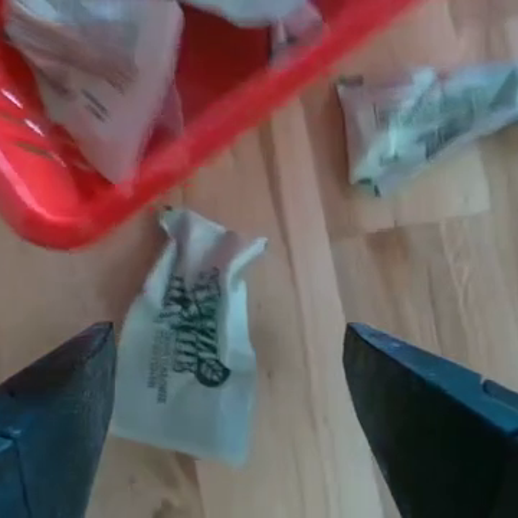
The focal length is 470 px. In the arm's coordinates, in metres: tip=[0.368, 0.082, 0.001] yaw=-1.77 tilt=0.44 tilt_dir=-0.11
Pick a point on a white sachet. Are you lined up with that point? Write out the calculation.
White sachet: pixel (186, 357)
Where the gripper would land: (235, 338)
Gap right in the picture ≈ -0.012 m
Gap up in the picture ≈ -0.006 m
Picture right, in the arm's axes = (cos(yaw), sin(yaw)) = (cos(-1.77), sin(-1.77)) = (-0.198, -0.980)
Picture up, in the arm's axes = (-sin(yaw), cos(yaw)) = (0.980, -0.198)
Move = gap right * picture right + gap up * picture up = -0.012 * (-0.198, -0.980) + (-0.006) * (0.980, -0.198) = (-0.004, 0.013) m
New position = tip + move = (0.368, 0.082) + (-0.004, 0.013) = (0.364, 0.095) m
Distance to move = sqrt((-0.004)^2 + 0.013^2) = 0.014 m
Lined up (within 0.02 m)? 0.014 < 0.02, so yes
